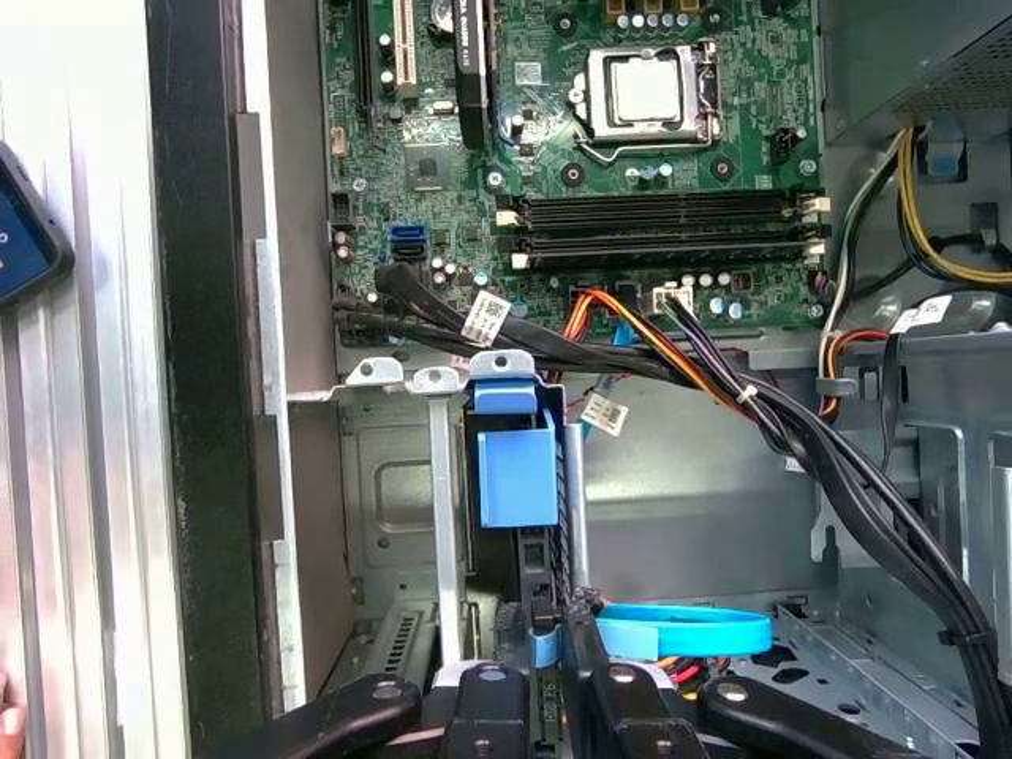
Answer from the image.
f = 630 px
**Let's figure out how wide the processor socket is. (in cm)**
I'd say 4.9 centimetres.

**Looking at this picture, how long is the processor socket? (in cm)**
Around 7.5 centimetres, longest side.

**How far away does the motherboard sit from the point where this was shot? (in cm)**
That's 31.0 centimetres.

